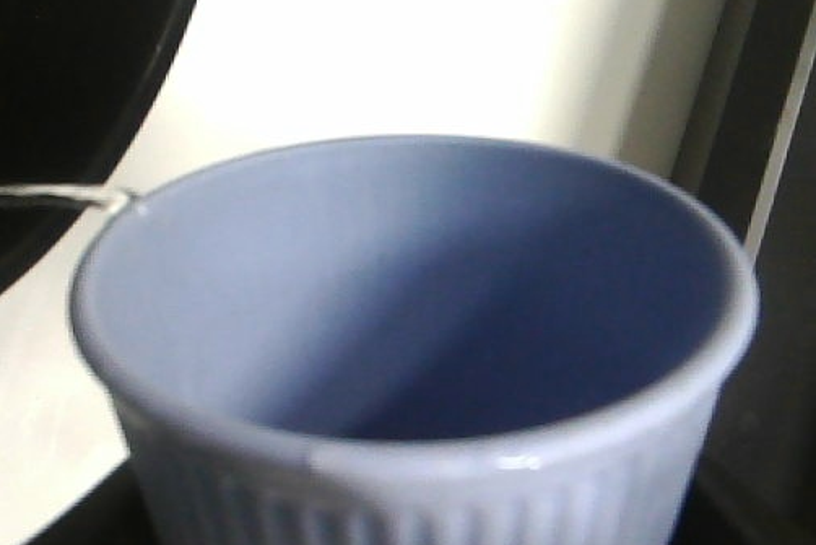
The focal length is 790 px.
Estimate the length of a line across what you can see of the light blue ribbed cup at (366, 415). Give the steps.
Physical size: about 5.8 cm
Edge pixels: (121, 415), (709, 415)
Apparent size = 709 - 121 = 588 px
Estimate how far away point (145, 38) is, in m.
0.18
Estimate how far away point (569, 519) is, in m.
0.07
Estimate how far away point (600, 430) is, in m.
0.07
